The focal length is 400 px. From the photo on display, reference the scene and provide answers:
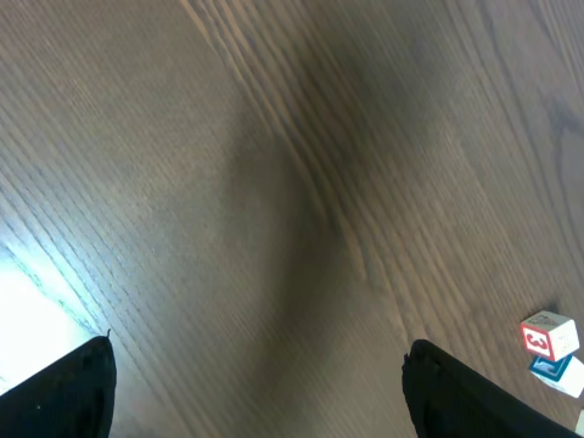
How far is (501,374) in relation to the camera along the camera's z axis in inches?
15.29

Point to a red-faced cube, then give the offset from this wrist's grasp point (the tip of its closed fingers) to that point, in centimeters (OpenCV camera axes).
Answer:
(548, 337), offset (23.7, 7.3, 27.5)

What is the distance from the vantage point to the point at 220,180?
28.8 centimetres

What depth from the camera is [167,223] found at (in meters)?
0.275

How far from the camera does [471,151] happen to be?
36.6 cm

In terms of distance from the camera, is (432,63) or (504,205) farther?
(504,205)

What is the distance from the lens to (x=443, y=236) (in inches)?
14.12

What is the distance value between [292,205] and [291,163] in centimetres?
3.2

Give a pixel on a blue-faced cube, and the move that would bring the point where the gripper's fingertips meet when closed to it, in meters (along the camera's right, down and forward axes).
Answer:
(561,372), offset (0.252, 0.106, 0.279)

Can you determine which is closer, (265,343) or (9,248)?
(9,248)

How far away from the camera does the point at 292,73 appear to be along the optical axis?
304 mm

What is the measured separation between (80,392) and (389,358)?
12.12 inches

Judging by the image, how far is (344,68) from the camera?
320 mm

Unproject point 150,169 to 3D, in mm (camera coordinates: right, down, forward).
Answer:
(-99, -35, 270)

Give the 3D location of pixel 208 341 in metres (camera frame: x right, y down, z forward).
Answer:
(-0.062, 0.091, 0.289)

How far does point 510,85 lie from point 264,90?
238 millimetres

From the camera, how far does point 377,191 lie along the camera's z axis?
0.334 meters

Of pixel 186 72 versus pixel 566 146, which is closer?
pixel 186 72

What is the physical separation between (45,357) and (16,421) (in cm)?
23.8
